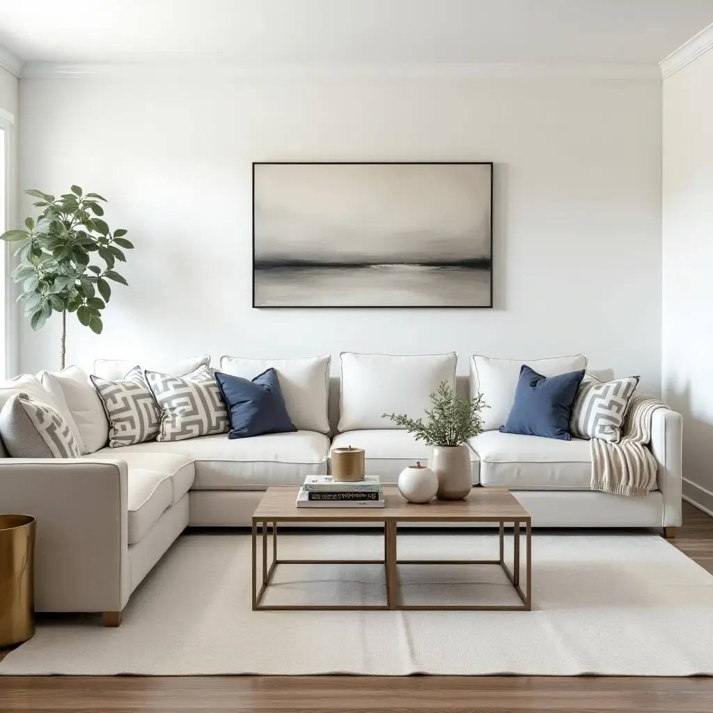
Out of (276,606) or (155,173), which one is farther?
(155,173)

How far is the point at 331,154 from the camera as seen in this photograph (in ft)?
16.5

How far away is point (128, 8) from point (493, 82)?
91.6 inches

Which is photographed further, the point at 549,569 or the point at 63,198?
the point at 63,198

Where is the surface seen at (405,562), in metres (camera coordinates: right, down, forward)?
(0.21, 0.90, 3.31)

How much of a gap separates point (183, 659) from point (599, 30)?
13.1 feet

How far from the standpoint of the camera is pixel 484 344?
511cm

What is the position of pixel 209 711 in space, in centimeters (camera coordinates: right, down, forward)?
(-41, 98, 211)

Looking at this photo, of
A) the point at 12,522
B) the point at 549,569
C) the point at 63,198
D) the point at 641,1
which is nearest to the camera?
the point at 12,522

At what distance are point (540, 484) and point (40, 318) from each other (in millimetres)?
3068

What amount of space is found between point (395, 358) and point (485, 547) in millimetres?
1378

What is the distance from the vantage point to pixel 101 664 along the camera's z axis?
2.41 m

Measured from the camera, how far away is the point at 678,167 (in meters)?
4.83

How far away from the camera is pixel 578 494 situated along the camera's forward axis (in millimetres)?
3875

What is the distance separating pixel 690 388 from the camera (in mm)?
4719

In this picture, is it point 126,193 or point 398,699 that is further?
point 126,193

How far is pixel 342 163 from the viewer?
5.02m

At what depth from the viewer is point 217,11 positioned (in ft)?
13.6

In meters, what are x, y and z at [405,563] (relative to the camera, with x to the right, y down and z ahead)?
(0.21, 0.90, 3.33)

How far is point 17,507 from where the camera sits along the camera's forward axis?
8.72ft

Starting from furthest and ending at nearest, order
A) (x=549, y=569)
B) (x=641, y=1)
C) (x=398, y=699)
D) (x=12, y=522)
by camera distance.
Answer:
(x=641, y=1)
(x=549, y=569)
(x=12, y=522)
(x=398, y=699)

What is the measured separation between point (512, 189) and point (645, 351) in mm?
1406

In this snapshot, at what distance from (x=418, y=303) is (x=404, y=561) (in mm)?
2164
